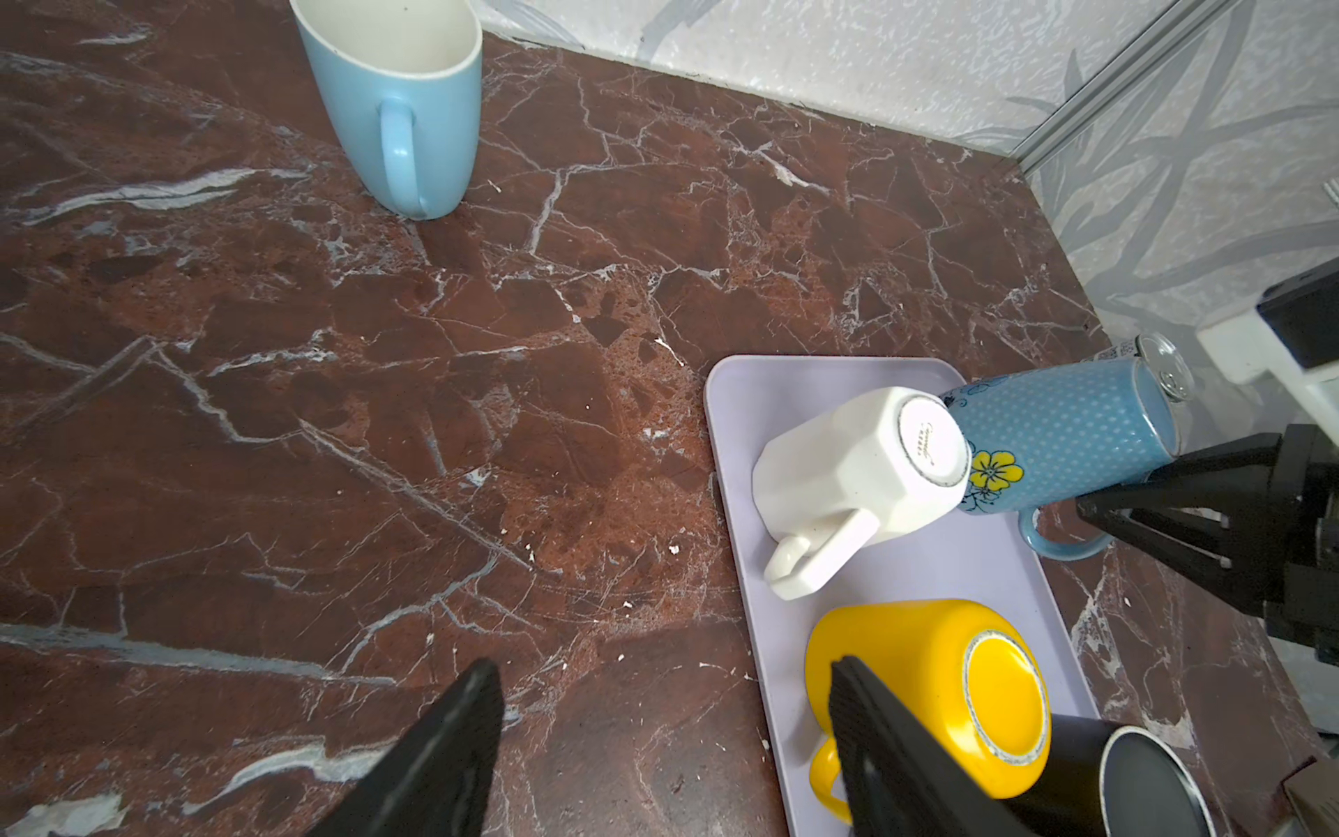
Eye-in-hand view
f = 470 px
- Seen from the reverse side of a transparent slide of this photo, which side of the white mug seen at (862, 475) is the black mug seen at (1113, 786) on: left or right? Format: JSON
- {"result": "left"}
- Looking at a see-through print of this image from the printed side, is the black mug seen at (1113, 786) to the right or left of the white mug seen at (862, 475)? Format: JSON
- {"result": "right"}
